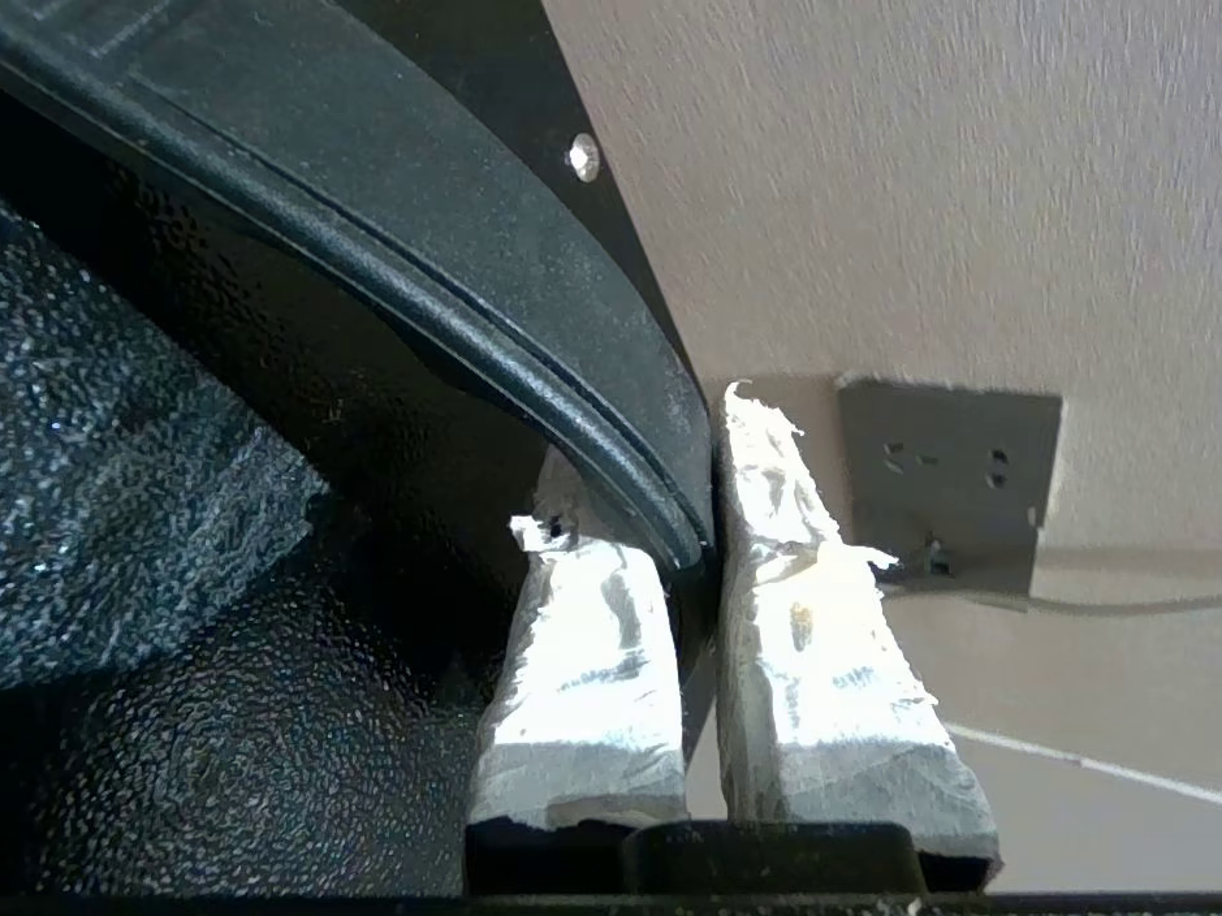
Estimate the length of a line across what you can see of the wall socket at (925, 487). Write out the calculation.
True span ≈ 9.4 cm
Opposite edges: (850, 480), (1047, 499)
Apparent span = √((1047 - 850)² + (499 - 480)²) = 198 px
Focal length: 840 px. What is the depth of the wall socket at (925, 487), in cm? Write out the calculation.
Depth = focal length × true span / apparent span = 840 × 9.4 / 198 = 39.9 cm
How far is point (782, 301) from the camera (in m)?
0.365
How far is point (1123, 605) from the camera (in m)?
0.435
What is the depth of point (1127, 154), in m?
0.259
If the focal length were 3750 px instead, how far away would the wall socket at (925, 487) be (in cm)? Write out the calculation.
Depth = focal length × true span / apparent span = 3750 × 9.4 / 198 = 178.0 cm
